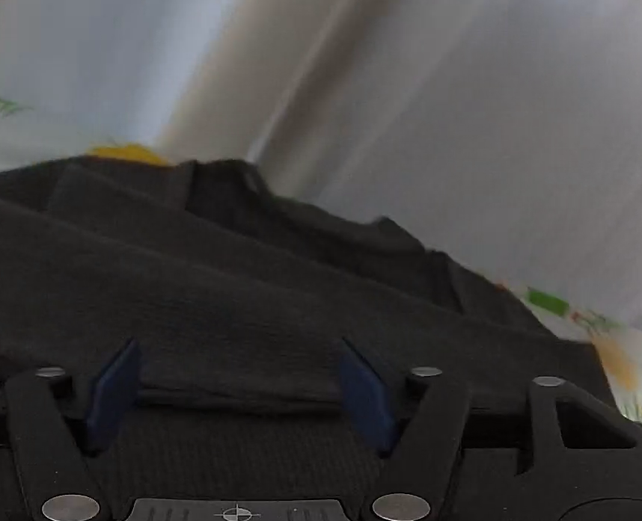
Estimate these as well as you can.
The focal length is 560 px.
the point at (468, 241) range from camera	524 mm
the point at (258, 151) depth from viewpoint	417 mm
camera range to the point at (631, 26)	418 mm
